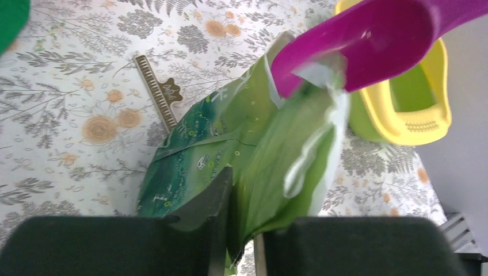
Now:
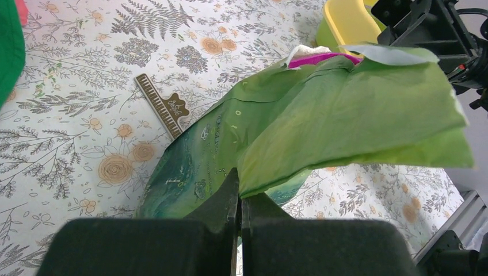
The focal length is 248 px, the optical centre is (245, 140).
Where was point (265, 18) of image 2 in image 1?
[276, 10]
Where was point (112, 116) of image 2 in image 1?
[105, 80]
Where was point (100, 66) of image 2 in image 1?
[102, 32]
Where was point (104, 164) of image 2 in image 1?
[89, 124]
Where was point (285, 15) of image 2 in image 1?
[297, 9]
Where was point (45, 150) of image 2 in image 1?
[36, 102]
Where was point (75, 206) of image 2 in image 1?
[55, 157]
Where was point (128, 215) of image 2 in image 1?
[104, 174]
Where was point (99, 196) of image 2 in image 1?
[79, 152]
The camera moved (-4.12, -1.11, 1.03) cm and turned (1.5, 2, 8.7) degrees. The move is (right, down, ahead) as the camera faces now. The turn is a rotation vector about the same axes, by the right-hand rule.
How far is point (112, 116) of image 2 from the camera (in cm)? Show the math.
In image 1: (105, 80)
Lens distortion: small
With the camera's turn undone = (105, 80) rotated by (-1.5, -2, -8.7) degrees = (87, 108)
Disparity in x = 87 - 112 = -25 px
Pixels from centre = 87 - 245 = -158 px
Depth = (focal length * move right - pixels from centre * move ahead) / disparity = (248 * (-4.12) - (-158) * 1.03) / (-25) = (-1021.76 - (-162.74)) / (-25) = -859.02 / (-25) = 34.4 cm
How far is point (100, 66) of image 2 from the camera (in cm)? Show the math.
In image 1: (102, 32)
Lens distortion: small
With the camera's turn undone = (102, 32) rotated by (-1.5, -2, -8.7) degrees = (77, 61)
Disparity in x = 77 - 100 = -23 px
Pixels from centre = 77 - 245 = -168 px
Depth = (focal length * move right - pixels from centre * move ahead) / disparity = (248 * (-4.12) - (-168) * 1.03) / (-23) = (-1021.76 - (-173.04)) / (-23) = -848.72 / (-23) = 36.9 cm
